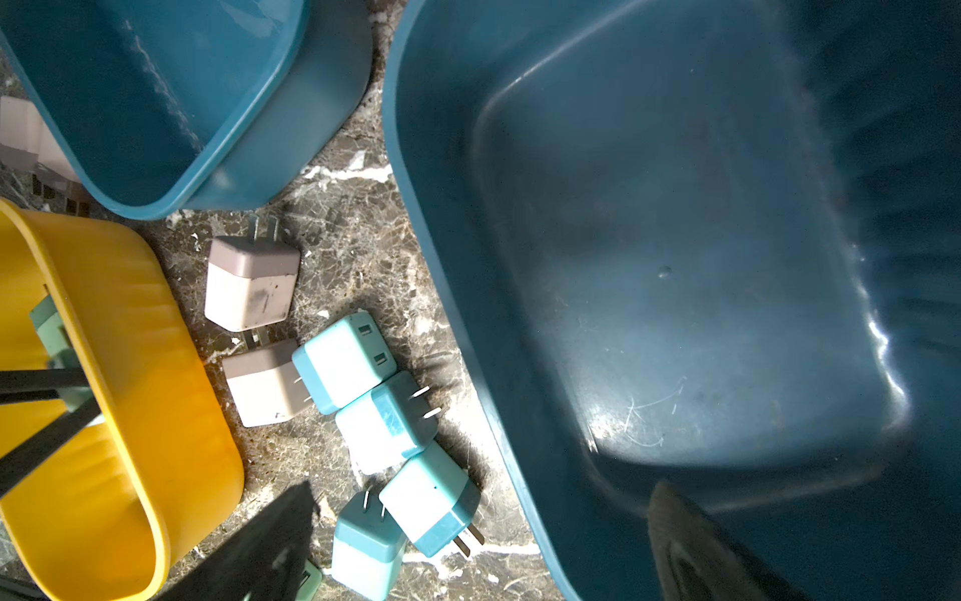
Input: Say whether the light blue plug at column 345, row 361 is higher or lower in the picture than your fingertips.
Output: Higher.
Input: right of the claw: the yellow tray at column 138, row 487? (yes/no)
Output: No.
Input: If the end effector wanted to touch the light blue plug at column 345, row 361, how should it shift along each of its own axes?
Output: Left 74mm, down 22mm, forward 92mm.
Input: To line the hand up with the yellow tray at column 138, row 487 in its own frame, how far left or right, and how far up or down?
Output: Left 191mm, down 81mm.
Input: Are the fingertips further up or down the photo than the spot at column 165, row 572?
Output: Up.
